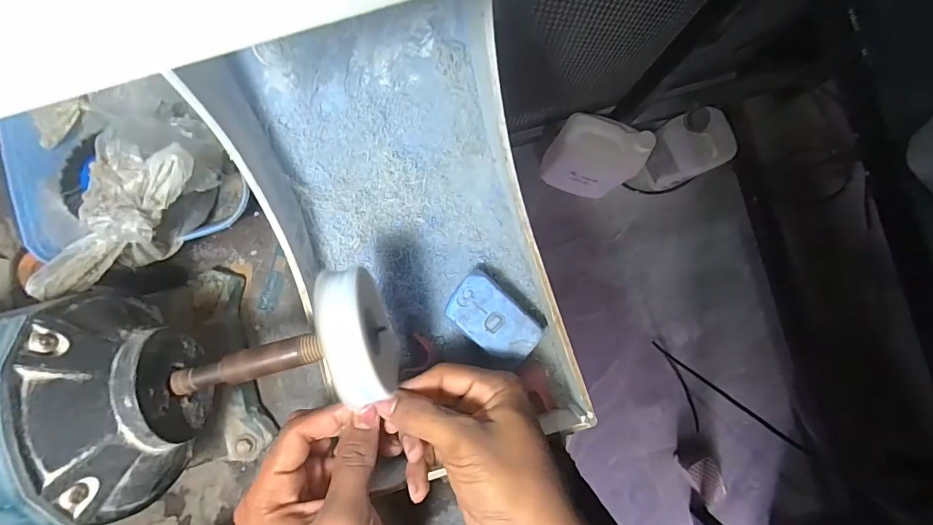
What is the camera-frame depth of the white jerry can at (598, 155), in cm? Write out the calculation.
Edges: (554, 139), (643, 167)
Physical size parallel to the image plane: about 21.7 cm
Apparent size = sqrt((643 - 554)^2 + (167 - 139)^2) = 93 px
Focal length: about 430 px
Depth = focal length * physical size / apparent size = 430 * 21.7 / 93 = 100.3 cm
